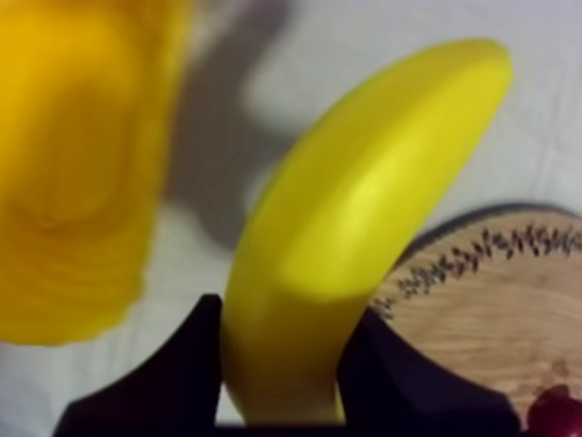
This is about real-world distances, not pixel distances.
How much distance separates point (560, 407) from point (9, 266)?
0.44m

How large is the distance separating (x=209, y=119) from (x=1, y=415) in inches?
12.26

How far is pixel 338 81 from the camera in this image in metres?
0.28

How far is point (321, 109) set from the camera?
280mm

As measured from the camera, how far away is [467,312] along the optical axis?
1.021 ft

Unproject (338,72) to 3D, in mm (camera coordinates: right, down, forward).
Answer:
(31, -93, 275)

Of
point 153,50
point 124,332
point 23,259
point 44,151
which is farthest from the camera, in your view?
point 124,332

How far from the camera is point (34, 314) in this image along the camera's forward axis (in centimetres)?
20.8

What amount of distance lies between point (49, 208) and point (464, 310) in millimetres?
299

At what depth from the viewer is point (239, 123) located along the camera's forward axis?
0.28 meters

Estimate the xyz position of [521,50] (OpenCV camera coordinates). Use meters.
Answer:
(0.166, -0.120, 0.276)

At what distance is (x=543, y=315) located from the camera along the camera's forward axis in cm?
32.0

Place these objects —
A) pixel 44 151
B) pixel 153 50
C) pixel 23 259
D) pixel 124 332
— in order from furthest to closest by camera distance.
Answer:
1. pixel 124 332
2. pixel 44 151
3. pixel 23 259
4. pixel 153 50

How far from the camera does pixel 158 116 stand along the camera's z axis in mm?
165

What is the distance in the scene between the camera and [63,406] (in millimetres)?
308

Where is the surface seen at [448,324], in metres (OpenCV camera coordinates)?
(0.117, 0.078, 0.312)

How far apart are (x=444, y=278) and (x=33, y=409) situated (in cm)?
34.3

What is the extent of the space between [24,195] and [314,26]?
0.720ft

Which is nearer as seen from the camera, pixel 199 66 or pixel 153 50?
pixel 153 50

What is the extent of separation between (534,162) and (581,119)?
5.8cm

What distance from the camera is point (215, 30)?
10.48 inches

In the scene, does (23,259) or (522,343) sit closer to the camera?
(23,259)
